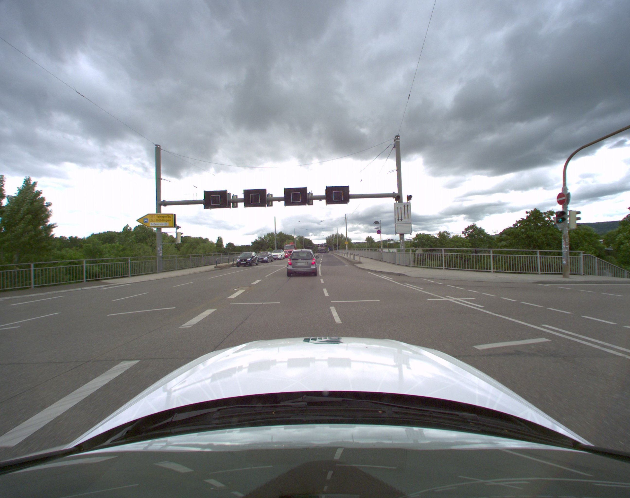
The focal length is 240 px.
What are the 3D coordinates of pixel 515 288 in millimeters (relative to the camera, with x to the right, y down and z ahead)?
(7514, 1547, 9014)

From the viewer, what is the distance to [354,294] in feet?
27.1

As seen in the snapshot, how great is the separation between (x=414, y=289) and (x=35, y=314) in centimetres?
1197

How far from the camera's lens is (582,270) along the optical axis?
14.9m

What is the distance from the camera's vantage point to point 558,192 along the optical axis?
11405 mm

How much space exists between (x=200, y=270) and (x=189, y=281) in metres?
8.11

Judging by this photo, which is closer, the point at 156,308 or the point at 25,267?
the point at 156,308

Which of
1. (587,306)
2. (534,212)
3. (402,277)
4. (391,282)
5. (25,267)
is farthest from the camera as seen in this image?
(534,212)

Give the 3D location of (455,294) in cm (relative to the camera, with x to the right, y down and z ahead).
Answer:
(462, 158, 798)

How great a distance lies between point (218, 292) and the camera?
9222 millimetres

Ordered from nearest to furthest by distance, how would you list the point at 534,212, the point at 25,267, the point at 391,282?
the point at 391,282
the point at 25,267
the point at 534,212

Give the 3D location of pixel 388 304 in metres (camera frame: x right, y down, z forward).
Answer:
(1.96, 1.58, 6.68)

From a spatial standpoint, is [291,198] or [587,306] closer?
[587,306]

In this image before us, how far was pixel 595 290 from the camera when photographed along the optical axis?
28.1ft

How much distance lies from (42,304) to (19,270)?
25.7 ft

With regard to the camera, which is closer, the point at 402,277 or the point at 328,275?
the point at 402,277

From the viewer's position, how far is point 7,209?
12285 mm

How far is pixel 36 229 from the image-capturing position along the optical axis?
539 inches

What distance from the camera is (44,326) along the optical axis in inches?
217

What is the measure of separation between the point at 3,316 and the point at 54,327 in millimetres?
3530

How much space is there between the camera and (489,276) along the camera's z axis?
1147cm

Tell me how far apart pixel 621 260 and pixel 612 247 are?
1740 millimetres

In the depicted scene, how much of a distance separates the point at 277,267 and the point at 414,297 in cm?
1528
